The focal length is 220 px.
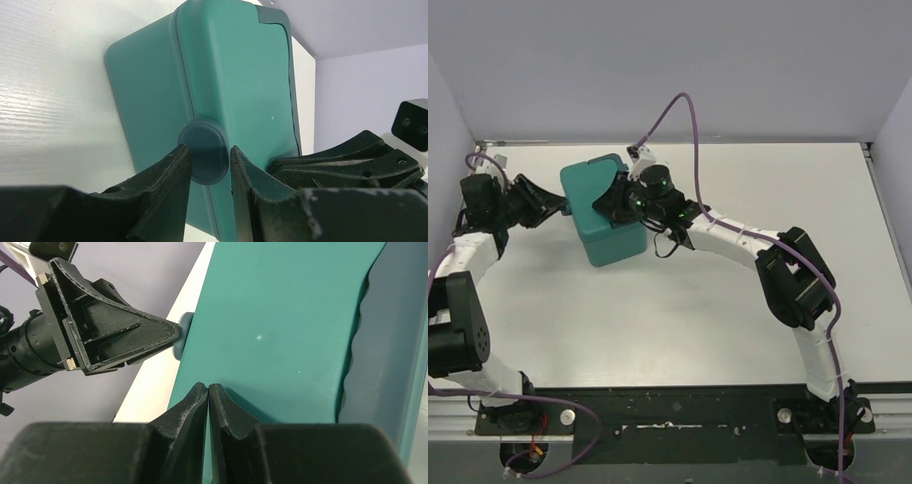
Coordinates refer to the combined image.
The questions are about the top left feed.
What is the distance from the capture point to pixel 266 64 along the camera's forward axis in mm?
201

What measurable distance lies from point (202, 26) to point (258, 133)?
0.099 metres

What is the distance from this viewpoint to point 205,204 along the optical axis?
0.191m

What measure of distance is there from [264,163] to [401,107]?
15.8cm

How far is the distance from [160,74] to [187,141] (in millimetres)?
63

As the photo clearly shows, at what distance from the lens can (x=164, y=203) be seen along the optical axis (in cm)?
7.6

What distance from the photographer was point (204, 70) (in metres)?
0.151

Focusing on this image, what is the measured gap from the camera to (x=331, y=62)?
2.939 ft

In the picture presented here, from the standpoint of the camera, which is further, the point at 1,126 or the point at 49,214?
the point at 1,126

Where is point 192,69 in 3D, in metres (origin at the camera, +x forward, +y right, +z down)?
(0.155, -0.017, -0.038)

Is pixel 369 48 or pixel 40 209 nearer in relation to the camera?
pixel 40 209

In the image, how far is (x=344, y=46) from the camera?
772 mm

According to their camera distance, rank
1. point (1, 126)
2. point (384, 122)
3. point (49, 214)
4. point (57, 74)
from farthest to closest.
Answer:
1. point (384, 122)
2. point (57, 74)
3. point (1, 126)
4. point (49, 214)

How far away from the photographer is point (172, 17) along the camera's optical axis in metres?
0.156

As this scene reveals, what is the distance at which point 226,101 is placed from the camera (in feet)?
0.516

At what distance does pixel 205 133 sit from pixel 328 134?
0.862 metres

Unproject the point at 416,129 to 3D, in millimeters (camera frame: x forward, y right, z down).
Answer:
(213, 196, 6)
